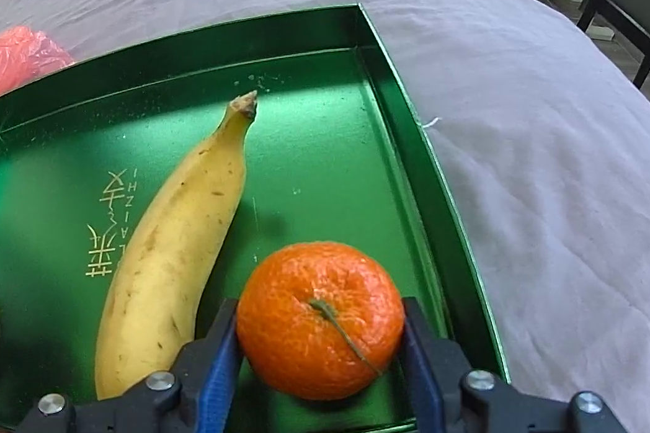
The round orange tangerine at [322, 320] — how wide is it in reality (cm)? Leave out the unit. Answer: 4.6
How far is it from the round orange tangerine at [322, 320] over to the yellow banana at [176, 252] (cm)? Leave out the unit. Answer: 6.0
